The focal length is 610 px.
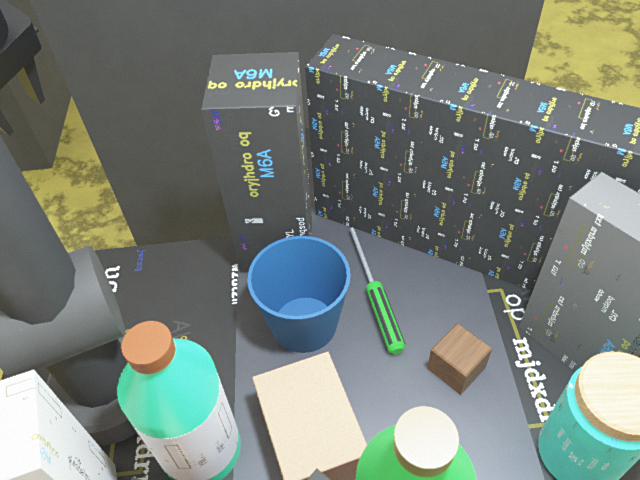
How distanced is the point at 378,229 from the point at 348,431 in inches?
9.20

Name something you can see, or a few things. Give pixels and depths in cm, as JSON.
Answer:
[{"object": "box", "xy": [310, 420], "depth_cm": 46.3}]

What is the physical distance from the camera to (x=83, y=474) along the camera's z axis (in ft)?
1.318

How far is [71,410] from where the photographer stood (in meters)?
0.489

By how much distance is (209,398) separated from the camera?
400 mm

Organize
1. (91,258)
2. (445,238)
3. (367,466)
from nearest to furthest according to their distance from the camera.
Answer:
(367,466)
(91,258)
(445,238)

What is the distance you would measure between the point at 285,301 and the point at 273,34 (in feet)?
1.298

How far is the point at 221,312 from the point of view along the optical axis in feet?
1.918

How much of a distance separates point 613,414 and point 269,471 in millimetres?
259

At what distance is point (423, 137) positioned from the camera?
0.510m

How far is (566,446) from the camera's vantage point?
0.432 m

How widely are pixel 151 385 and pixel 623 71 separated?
1.980m

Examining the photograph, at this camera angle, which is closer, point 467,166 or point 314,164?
point 467,166

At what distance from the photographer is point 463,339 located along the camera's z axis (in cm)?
51.3

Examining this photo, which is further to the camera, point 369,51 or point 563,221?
point 369,51

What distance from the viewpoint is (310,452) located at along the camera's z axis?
1.469ft

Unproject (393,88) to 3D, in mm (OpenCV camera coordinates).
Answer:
(59, -122, 490)

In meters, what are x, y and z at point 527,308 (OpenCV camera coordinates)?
(0.183, 0.060, 0.535)
